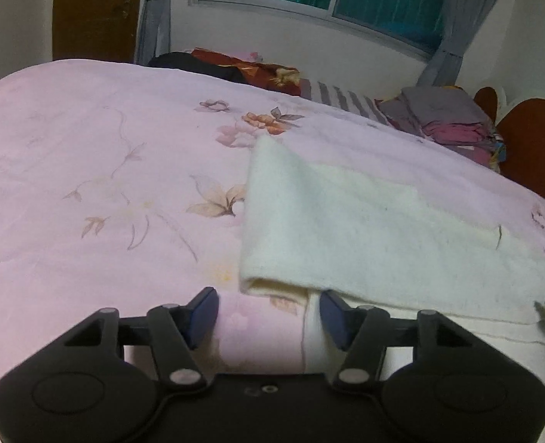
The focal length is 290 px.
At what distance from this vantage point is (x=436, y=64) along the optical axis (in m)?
1.415

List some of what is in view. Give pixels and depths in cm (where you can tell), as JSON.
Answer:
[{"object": "pink floral bedspread", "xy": [85, 166], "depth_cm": 20.5}, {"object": "cream knitted garment", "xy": [374, 228], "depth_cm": 23.2}, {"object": "red heart-shaped headboard", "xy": [527, 151]}]

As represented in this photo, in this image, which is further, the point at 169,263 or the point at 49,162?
the point at 49,162

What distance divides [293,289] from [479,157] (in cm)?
139.6

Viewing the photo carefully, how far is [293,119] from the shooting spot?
355 mm

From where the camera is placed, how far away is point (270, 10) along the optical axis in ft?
4.589

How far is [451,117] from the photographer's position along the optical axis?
1.166 m

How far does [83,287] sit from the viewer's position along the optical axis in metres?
0.134

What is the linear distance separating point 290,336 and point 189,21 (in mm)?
1918

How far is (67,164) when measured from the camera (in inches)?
7.96

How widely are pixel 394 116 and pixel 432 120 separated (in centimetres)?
24.8

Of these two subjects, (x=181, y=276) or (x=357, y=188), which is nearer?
(x=181, y=276)

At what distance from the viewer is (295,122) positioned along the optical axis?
34.8 centimetres

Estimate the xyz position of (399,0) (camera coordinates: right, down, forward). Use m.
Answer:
(0.800, -1.414, 1.284)

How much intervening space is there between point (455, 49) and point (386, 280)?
1.937 meters

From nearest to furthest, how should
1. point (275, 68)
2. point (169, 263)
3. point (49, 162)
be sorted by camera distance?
point (169, 263)
point (49, 162)
point (275, 68)

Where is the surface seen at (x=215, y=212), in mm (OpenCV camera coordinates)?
(-42, -7, 208)

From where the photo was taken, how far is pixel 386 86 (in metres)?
1.621
